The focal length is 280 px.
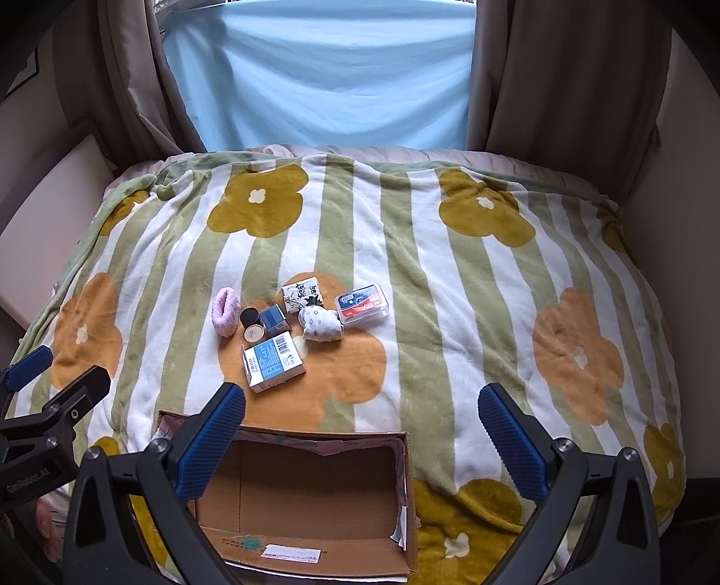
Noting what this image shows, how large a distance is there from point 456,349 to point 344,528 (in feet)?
0.997

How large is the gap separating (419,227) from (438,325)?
229mm

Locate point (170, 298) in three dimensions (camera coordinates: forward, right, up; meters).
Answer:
(0.449, -0.369, 0.017)

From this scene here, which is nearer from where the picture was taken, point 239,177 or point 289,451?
point 289,451

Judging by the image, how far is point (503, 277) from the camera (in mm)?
471

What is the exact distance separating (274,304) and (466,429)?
360 millimetres

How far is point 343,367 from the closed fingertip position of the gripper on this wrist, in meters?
0.274

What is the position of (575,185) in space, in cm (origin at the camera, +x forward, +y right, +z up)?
(64.5, 72.2, 40.6)

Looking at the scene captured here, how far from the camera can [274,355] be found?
0.384m

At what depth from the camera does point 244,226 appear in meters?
0.548

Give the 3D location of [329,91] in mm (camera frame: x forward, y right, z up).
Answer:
(721, -103, 727)

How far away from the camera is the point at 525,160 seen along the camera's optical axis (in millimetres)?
749

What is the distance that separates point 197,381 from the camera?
1.270 ft

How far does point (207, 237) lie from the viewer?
0.522 metres

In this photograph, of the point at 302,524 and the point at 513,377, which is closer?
the point at 302,524

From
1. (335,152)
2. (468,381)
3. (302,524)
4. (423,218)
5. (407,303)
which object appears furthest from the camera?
(335,152)

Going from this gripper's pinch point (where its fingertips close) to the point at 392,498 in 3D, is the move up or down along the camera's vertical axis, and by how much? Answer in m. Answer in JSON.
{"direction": "down", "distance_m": 0.211}

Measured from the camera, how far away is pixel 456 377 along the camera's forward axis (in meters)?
0.374

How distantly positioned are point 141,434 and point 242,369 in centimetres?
24.2

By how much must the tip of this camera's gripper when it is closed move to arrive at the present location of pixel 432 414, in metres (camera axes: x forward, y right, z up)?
(0.218, 0.098, -0.110)

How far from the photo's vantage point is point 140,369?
382 millimetres

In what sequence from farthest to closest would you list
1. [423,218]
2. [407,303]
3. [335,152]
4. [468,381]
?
1. [335,152]
2. [423,218]
3. [407,303]
4. [468,381]

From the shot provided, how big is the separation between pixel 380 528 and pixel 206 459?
1.031 ft

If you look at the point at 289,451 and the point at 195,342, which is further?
the point at 195,342

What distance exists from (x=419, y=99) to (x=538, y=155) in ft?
1.511

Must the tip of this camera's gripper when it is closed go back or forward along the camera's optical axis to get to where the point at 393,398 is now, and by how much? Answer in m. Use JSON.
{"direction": "forward", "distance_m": 0.237}

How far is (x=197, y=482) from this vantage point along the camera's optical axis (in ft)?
0.207
